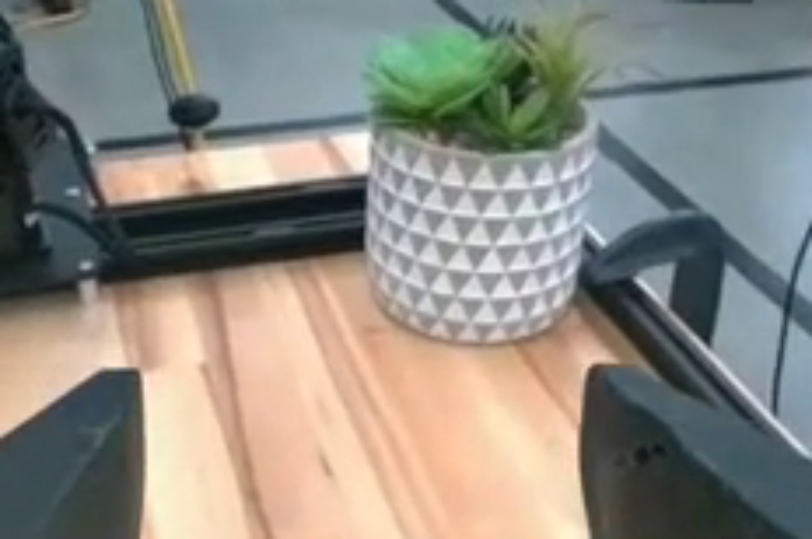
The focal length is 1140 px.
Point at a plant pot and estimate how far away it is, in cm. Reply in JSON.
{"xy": [470, 215], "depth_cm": 63.3}
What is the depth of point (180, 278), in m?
0.752
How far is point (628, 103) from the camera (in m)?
3.158
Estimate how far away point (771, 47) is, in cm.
349.8
